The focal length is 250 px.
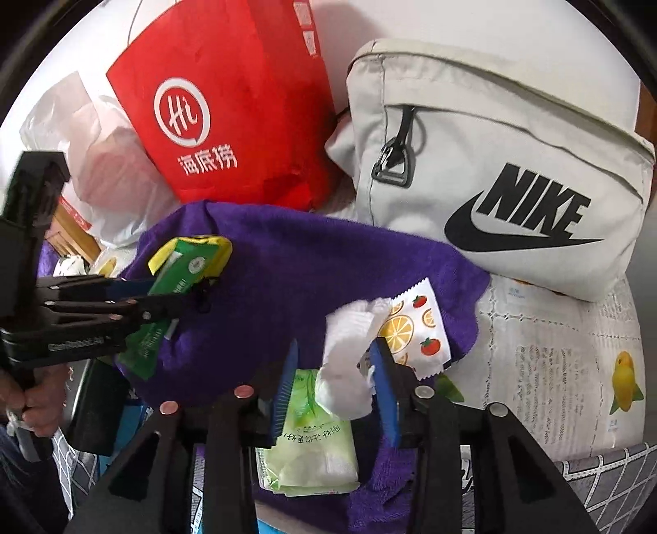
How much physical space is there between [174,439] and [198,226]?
0.276 meters

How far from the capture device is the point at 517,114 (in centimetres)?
11.1

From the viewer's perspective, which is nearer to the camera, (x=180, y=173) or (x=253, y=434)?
(x=253, y=434)

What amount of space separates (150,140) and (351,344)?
1.071ft

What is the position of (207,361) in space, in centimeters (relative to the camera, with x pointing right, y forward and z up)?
(-10.8, 18.9, -7.0)

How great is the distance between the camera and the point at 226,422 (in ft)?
0.201

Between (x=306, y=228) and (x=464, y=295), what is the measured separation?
5.72 inches

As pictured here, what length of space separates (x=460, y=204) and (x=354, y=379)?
13.5 centimetres

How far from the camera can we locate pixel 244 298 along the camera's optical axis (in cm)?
22.3

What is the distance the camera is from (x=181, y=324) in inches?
8.43

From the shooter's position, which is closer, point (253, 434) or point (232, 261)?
point (253, 434)

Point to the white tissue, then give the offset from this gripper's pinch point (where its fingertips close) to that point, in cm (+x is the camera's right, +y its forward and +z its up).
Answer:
[349, 369], offset (0.7, 0.1, -1.2)

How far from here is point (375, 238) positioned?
7.87 inches

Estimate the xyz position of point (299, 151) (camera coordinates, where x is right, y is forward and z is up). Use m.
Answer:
(-0.031, 0.211, 0.118)

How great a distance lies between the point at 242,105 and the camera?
0.168m

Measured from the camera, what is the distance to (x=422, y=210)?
17.6 centimetres

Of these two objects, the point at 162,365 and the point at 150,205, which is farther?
the point at 150,205

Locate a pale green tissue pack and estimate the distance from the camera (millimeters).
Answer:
[311,447], 112 millimeters

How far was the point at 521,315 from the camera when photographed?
16.8cm
